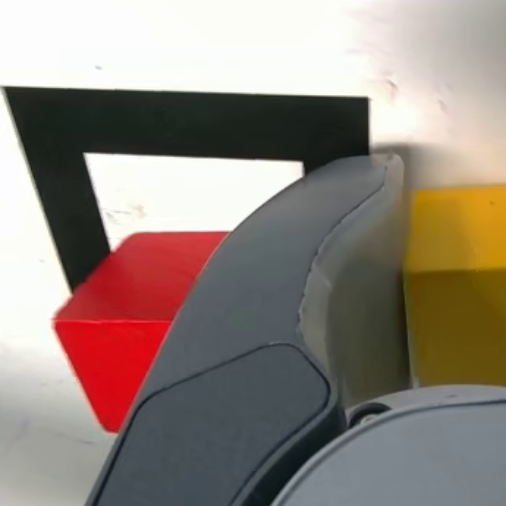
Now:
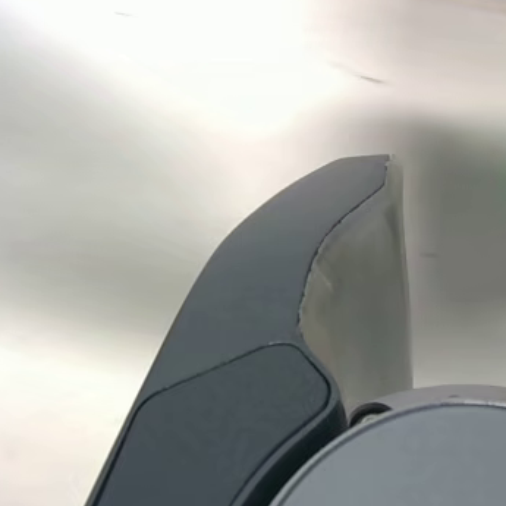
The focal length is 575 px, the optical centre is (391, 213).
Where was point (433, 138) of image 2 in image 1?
hidden
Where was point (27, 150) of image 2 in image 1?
out of view
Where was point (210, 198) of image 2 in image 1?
out of view
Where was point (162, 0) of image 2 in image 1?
out of view
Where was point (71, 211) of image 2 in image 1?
out of view
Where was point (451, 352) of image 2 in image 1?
out of view
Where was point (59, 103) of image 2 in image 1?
out of view
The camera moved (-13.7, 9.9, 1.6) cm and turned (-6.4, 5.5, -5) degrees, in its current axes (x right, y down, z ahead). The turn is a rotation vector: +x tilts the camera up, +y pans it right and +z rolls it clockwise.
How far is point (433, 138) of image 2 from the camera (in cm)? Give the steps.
In image 1: hidden, so can't triangulate
Estimated depth ~ 21.0 cm
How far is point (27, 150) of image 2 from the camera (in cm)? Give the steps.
In image 1: out of view, so can't triangulate
Estimated depth ~ 22.3 cm
